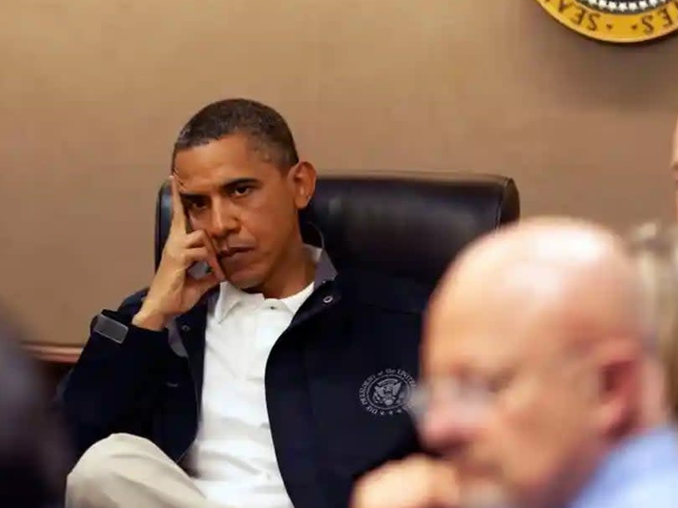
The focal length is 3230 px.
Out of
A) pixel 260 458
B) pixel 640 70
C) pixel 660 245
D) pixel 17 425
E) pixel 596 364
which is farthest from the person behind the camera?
pixel 640 70

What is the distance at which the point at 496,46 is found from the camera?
7663mm

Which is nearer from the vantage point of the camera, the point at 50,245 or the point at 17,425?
the point at 17,425

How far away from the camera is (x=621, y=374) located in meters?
2.44

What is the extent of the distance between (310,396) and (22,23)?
2.38 metres

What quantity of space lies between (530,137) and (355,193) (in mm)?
1232

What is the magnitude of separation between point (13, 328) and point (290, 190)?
444 centimetres

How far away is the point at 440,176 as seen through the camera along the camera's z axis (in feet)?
21.1

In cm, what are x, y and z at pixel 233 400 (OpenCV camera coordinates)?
(-21, 29, 642)

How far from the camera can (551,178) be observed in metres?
7.65

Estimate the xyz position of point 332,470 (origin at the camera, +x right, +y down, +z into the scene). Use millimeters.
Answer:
(-12, 408, 6093)

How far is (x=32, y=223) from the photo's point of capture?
843cm

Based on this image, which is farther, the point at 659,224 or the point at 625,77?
the point at 625,77

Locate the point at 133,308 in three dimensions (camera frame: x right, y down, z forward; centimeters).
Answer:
(-43, 11, 673)

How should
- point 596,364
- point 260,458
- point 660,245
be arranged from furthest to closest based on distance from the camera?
1. point 260,458
2. point 660,245
3. point 596,364

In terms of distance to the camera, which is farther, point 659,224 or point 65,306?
point 65,306

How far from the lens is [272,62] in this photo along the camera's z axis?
7985 mm

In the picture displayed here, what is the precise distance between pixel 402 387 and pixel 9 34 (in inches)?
99.0

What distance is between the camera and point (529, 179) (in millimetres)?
7689

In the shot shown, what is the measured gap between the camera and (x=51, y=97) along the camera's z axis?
835 cm

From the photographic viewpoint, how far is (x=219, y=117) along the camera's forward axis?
6571 millimetres

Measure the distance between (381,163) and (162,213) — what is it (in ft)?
3.83

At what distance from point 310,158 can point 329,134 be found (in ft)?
0.26
